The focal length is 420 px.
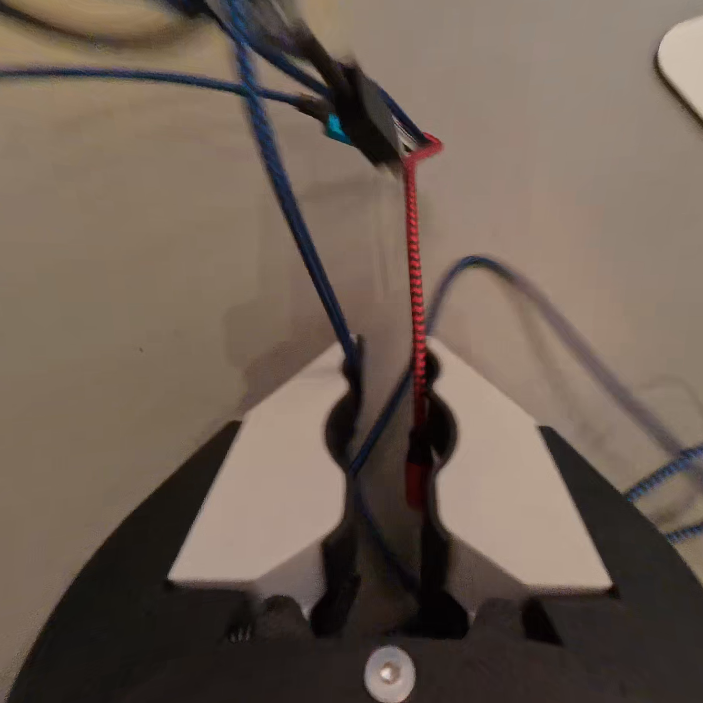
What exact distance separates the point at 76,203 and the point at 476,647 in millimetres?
244

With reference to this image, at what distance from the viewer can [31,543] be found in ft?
0.506

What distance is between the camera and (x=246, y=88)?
10.3cm

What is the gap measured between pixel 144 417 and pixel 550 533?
15.2 cm

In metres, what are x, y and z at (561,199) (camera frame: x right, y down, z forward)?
(0.095, -0.068, 0.188)

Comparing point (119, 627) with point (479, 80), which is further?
point (479, 80)

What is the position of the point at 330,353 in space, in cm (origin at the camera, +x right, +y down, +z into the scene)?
(-0.5, 0.1, 12.2)

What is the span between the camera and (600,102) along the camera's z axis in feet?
0.683

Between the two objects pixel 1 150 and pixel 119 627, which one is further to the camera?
pixel 1 150

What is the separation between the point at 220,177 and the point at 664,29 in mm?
244

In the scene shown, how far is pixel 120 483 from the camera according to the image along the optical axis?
0.522 ft

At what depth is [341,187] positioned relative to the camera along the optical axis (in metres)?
0.205

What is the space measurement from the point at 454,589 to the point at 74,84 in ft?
1.000

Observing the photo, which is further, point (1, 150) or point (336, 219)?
point (1, 150)

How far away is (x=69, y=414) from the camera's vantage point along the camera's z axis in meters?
0.173

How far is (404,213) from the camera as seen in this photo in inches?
7.67

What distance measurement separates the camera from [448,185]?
7.80 inches

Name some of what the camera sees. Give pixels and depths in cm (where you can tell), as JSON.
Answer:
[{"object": "red braided cable", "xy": [413, 260]}, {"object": "grey table", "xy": [47, 315], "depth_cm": 19.3}, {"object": "blue cable", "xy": [298, 233]}]
